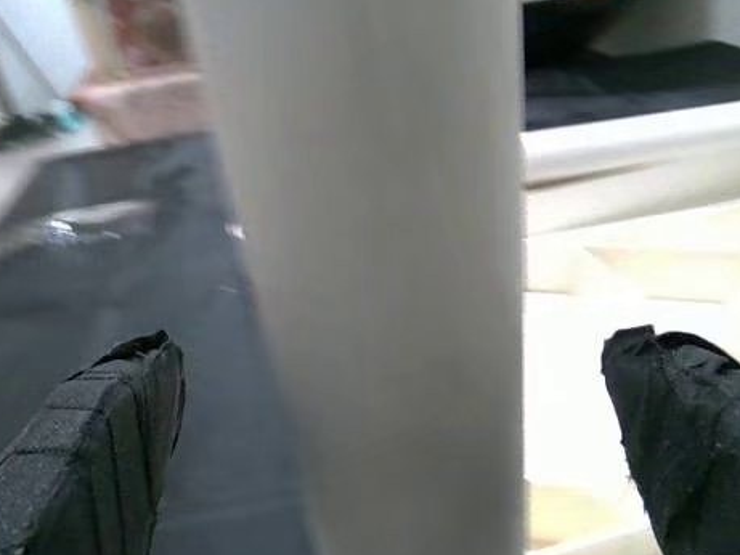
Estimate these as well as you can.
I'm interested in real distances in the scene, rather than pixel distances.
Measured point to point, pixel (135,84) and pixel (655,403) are 103.3 centimeters apart.
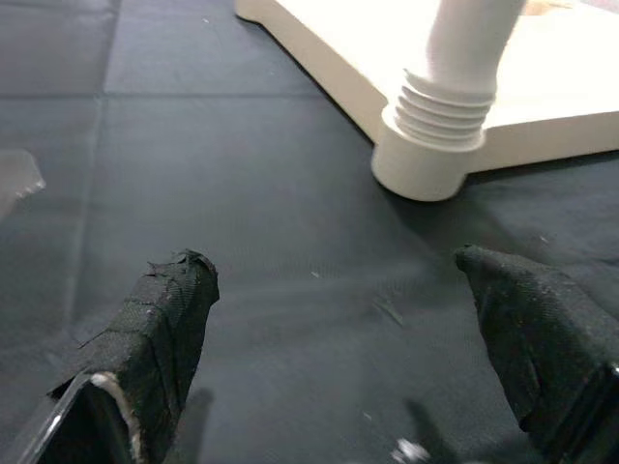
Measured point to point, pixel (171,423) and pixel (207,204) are 13.7 centimeters apart.
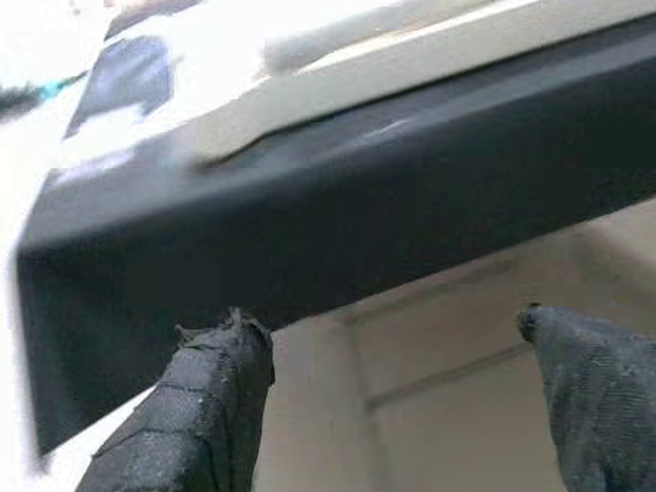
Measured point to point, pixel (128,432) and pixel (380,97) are 39.7 centimeters apart.
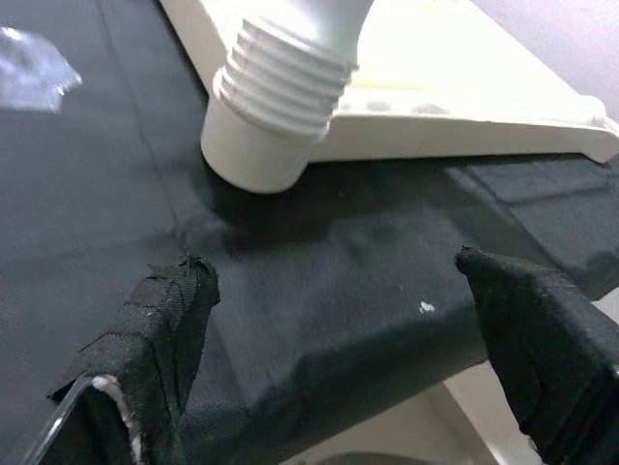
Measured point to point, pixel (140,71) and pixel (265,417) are 18.5 centimeters apart.
